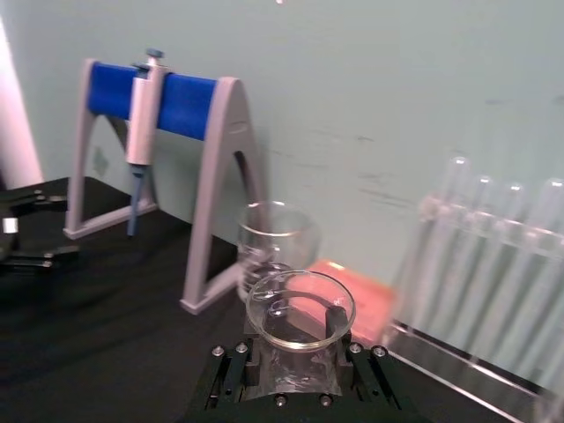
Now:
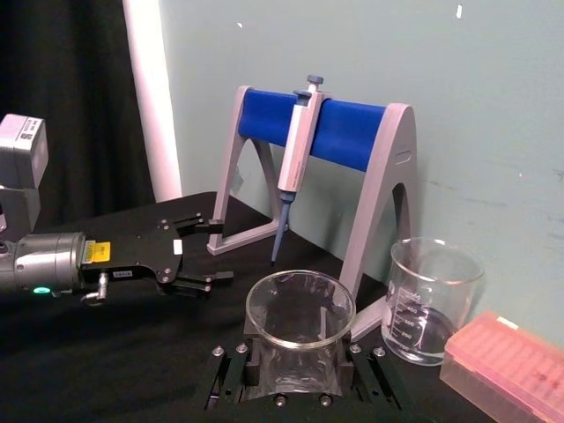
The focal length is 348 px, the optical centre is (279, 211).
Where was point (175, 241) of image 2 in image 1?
[8, 220]
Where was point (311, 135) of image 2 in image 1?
[155, 108]
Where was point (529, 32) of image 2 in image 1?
[329, 20]
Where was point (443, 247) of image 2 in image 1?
[285, 208]
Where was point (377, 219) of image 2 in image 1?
[219, 185]
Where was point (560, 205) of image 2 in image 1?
[362, 164]
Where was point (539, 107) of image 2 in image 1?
[342, 83]
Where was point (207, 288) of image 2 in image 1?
[47, 264]
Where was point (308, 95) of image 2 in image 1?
[148, 68]
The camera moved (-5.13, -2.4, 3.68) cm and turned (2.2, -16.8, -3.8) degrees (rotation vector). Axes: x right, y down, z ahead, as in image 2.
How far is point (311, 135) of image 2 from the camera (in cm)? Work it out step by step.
Match in image 1: (155, 108)
Lens distortion: small
Corrected for the turn = (155, 108) rotated by (-2.2, 16.8, 3.8) degrees = (269, 123)
Disparity in x = 269 - 311 = -42 px
Pixels from centre = 269 - 279 = -10 px
Depth = (focal length × move right - pixels from centre × move ahead) / disparity = (348 × (-5.13) - (-10) × 3.68) / (-42) = (-1785.24 - (-36.8)) / (-42) = -1748.44 / (-42) = 41.6 cm
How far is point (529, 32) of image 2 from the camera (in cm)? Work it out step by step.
Match in image 1: (329, 20)
Lens distortion: small
Corrected for the turn = (329, 20) rotated by (-2.2, 16.8, 3.8) degrees = (452, 27)
Disparity in x = 452 - 529 = -77 px
Pixels from centre = 452 - 279 = 173 px
Depth = (focal length × move right - pixels from centre × move ahead) / disparity = (348 × (-5.13) - 173 × 3.68) / (-77) = (-1785.24 - 636.64) / (-77) = -2421.88 / (-77) = 31.5 cm
